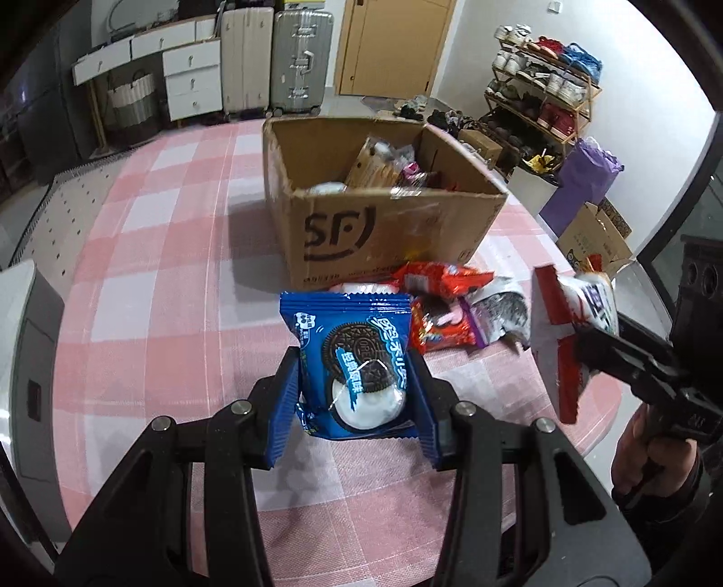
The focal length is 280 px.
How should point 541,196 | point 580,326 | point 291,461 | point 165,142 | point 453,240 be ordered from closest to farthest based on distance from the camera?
point 580,326 < point 291,461 < point 453,240 < point 165,142 < point 541,196

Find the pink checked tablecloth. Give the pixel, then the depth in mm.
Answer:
[172,253], 279 mm

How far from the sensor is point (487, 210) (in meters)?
0.249

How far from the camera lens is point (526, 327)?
25.4 cm

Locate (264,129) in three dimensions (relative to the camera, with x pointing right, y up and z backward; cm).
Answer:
(-9.8, 17.0, -26.2)

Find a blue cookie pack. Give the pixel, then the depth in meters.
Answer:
[353,361], 0.110 meters

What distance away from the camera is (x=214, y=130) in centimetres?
47.8

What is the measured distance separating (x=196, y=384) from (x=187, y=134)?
0.542 meters

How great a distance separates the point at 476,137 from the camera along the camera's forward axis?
1.532 meters

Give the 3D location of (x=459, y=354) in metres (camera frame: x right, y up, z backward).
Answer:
(0.108, -0.071, -0.263)

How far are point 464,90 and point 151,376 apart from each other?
9.971 ft

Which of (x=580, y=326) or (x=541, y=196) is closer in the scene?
(x=580, y=326)

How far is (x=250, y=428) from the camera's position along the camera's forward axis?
73mm

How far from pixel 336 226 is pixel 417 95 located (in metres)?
3.068

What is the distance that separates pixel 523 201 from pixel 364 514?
1547mm

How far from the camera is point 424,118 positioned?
6.653ft

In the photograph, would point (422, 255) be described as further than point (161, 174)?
No

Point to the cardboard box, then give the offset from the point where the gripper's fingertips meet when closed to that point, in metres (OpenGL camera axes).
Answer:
[383,199], offset (0.023, 0.099, -0.073)

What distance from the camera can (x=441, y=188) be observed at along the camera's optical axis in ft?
1.104

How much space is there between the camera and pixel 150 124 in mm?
1298
